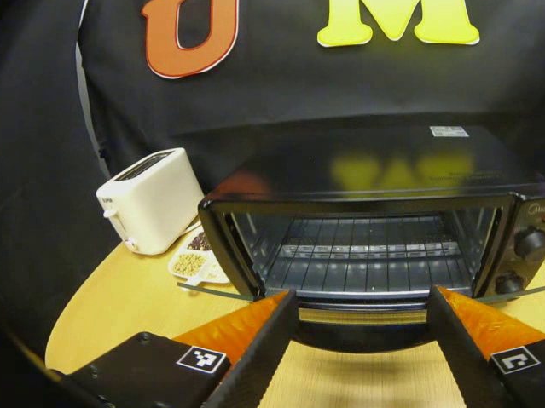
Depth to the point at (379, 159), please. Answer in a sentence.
In this image, the depth of the point at (379, 159) is roughly 0.246 meters.

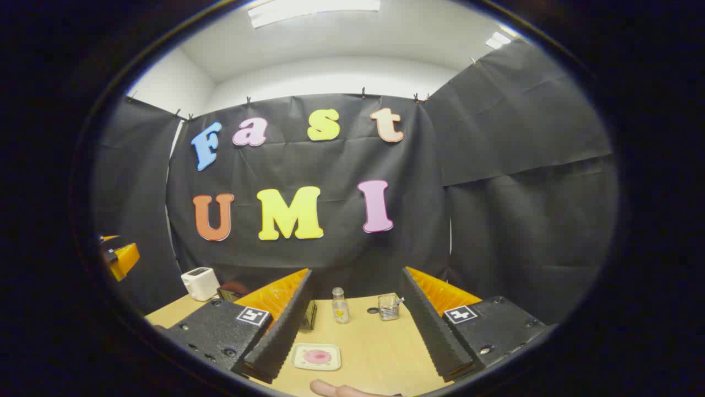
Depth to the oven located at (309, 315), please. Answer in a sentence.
In this image, the depth of the oven located at (309, 315) is roughly 0.521 meters.

